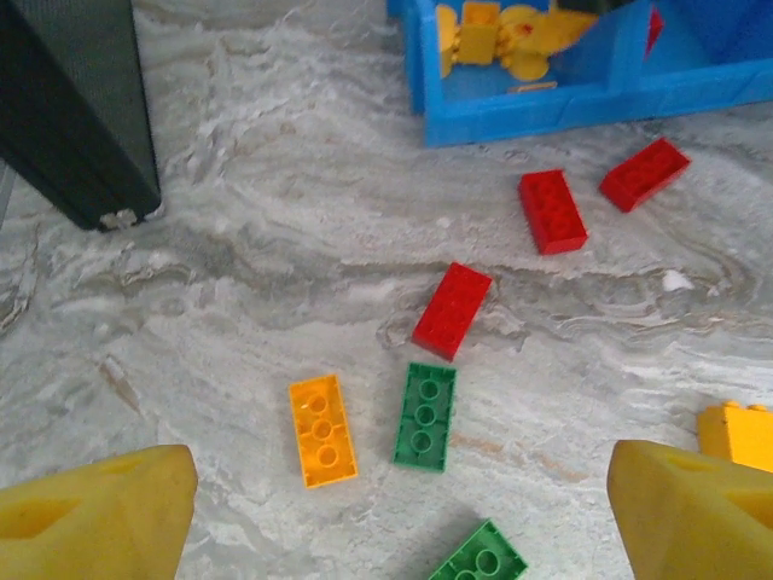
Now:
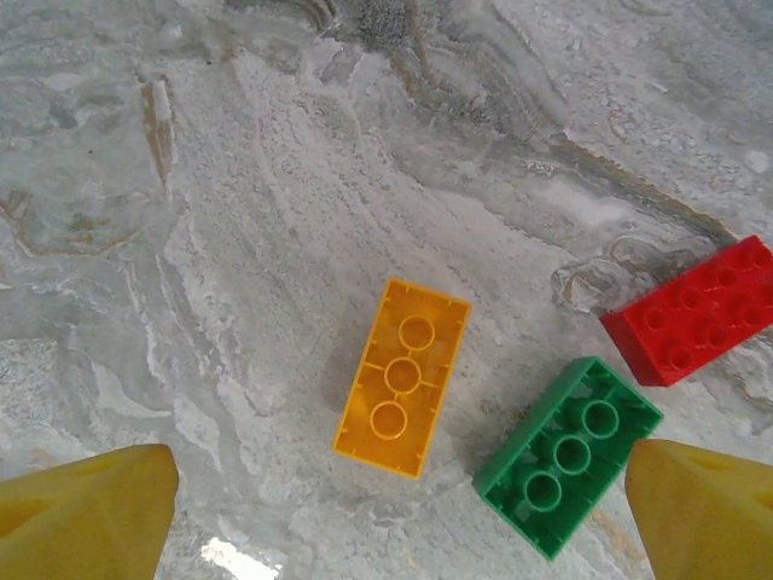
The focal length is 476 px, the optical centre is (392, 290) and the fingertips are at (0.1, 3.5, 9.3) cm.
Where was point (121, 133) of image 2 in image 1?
[99, 400]
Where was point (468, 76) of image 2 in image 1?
[278, 262]
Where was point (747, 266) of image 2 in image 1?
[456, 277]
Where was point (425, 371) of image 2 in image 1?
[332, 420]
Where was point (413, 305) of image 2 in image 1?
[308, 391]
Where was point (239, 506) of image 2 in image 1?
[277, 562]
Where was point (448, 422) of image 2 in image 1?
[364, 442]
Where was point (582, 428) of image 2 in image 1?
[423, 399]
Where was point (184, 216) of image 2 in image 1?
[160, 423]
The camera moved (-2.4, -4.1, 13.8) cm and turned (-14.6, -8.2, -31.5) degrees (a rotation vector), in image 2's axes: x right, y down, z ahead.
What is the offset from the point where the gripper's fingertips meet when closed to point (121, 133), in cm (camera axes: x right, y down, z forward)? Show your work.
Same point in image 1: (99, 400)
Lens distortion: small
Corrected for the turn = (99, 400) rotated by (14.6, 8.2, 31.5) degrees = (198, 139)
Disparity in x = 198 - 121 = 77 px
Pixels from centre = 198 - 392 = -194 px
Depth = (focal length * move right - pixels from centre * move ahead) / disparity = (476 * (-2.4) - (-194) * 13.8) / 77 = (-1142.4 - (-2677.2)) / 77 = 1534.8 / 77 = 19.9 cm
Right of the camera: about -11.4 cm
Down from the camera: about -6.7 cm
From the fingertips = (right, down, depth) - fingertips = (-11.4, -6.7, 19.9) - (0.1, 3.5, 9.3) = (-11.5, -10.2, 10.6) cm
Between the fingers? no
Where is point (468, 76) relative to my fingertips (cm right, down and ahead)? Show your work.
Same point in image 1: (278, 262)
Lens distortion: small
Corrected for the turn = (278, 262) rotated by (14.6, 8.2, 31.5) degrees = (406, 103)
Disparity in x = 406 - 468 = -62 px
Pixels from centre = 406 - 392 = 14 px
Depth = (focal length * move right - pixels from centre * move ahead) / disparity = (476 * (-2.4) - 14 * 13.8) / (-62) = (-1142.4 - 193.2) / (-62) = -1335.6 / (-62) = 21.5 cm
Right of the camera = (x - centre x) * depth / focal length = (468 - 392) * 21.5 / 476 = 3.4 cm
Down from the camera = (y - centre y) * depth / focal length = (76 - 290) * 21.5 / 476 = -9.7 cm
From the fingertips = (right, down, depth) - fingertips = (3.4, -9.7, 21.5) - (0.1, 3.5, 9.3) = (3.3, -13.2, 12.2) cm
Between the fingers? no
